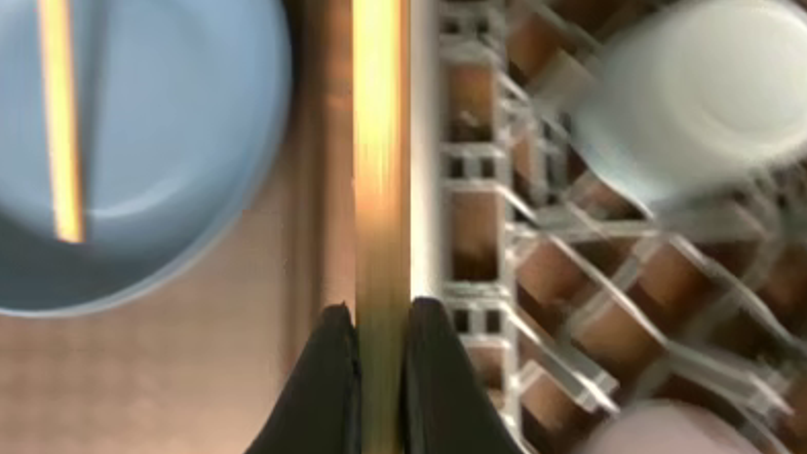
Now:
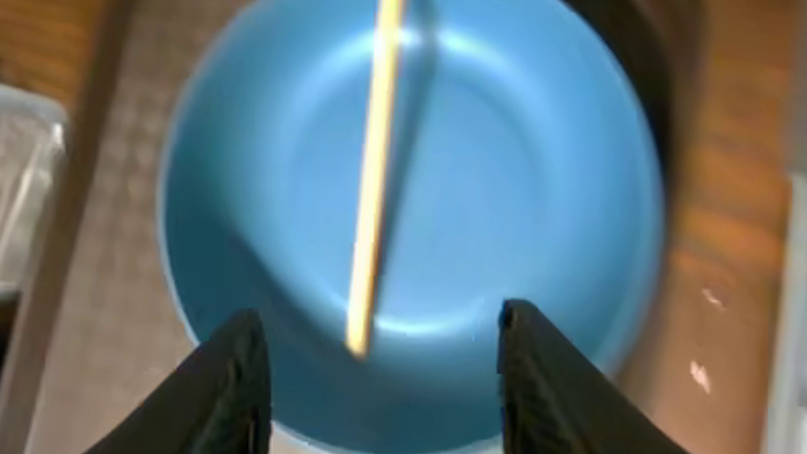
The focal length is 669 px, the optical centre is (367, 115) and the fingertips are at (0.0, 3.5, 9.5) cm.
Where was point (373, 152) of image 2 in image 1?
[55, 71]
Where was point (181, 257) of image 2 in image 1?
out of view
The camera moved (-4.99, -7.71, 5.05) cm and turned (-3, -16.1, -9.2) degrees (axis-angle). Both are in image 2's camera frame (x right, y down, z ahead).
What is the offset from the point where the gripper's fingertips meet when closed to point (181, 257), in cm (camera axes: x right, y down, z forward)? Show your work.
Match in image 1: out of view, so can't triangulate
Estimated depth ≈ 29.0 cm
Right of the camera = (x - centre x) × depth / focal length = (181 - 367) × 29.0 / 669 = -8.1 cm
Down from the camera = (y - centre y) × depth / focal length = (257 - 115) × 29.0 / 669 = 6.2 cm
From the fingertips = (right, down, depth) - fingertips = (-8.1, 6.2, 29.0) - (0.0, 3.5, 9.5) = (-8.1, 2.7, 19.5) cm
Between the fingers? no
